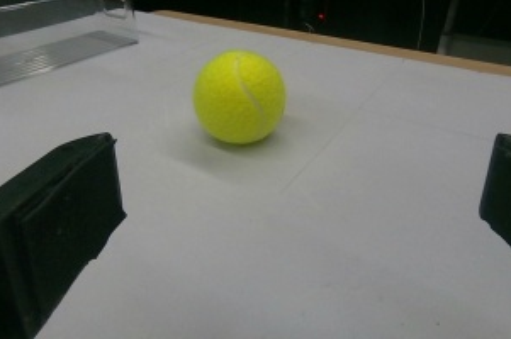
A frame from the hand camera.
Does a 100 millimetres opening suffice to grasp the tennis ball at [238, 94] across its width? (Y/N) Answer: Y
